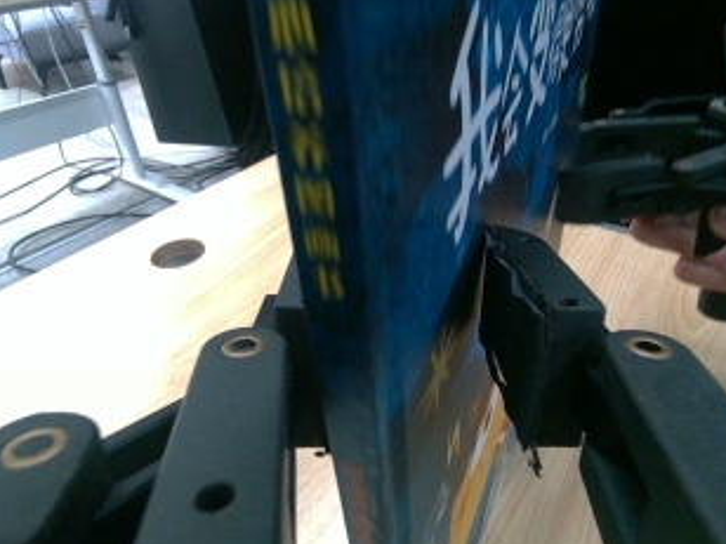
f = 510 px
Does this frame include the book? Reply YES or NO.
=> YES
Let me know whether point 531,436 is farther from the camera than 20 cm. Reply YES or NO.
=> NO
